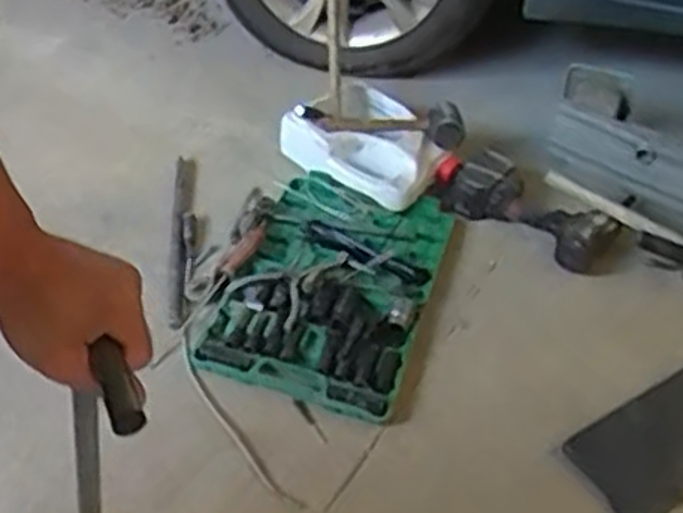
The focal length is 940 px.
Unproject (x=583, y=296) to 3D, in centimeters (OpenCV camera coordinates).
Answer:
(38.5, 6.3, 155.0)

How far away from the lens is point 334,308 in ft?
4.761

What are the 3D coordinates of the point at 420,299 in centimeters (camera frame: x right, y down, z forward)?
(12.1, 6.6, 148.7)

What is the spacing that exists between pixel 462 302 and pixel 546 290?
0.139 m

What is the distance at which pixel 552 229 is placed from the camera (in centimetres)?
160.5

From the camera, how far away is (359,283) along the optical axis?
149.7cm

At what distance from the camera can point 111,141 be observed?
1.935m

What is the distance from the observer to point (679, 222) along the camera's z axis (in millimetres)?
1622

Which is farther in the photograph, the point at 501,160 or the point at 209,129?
the point at 209,129

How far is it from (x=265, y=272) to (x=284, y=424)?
0.266 metres

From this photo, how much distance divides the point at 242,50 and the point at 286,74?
16.3 cm

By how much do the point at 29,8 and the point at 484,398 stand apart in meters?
1.448

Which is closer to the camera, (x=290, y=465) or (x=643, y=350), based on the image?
(x=290, y=465)

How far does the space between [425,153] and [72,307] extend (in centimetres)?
118.3

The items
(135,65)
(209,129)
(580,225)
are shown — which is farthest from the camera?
(135,65)

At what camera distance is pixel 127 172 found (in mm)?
1874

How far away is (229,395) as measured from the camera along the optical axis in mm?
1338

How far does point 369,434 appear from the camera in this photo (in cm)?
132.7

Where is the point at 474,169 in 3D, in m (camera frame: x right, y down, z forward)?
(0.226, -0.150, 1.630)

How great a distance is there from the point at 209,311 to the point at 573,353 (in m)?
0.550

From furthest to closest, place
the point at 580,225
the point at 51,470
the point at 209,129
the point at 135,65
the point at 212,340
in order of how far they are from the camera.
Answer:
the point at 135,65 → the point at 209,129 → the point at 580,225 → the point at 212,340 → the point at 51,470

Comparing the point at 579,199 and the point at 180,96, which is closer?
the point at 579,199

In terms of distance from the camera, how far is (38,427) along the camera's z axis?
1.273 metres
